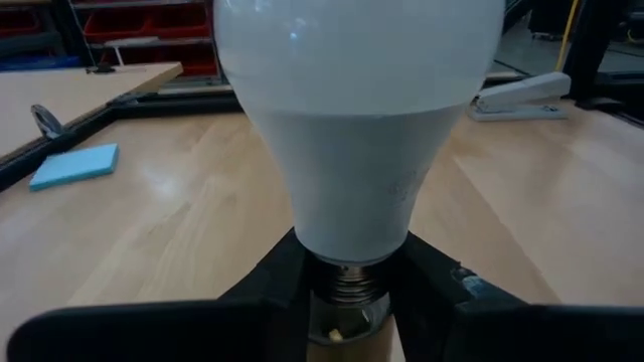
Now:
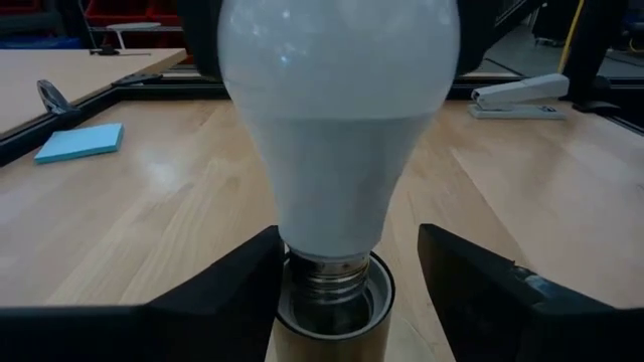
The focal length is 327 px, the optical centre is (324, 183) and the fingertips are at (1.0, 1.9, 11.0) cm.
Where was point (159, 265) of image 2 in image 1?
[155, 291]
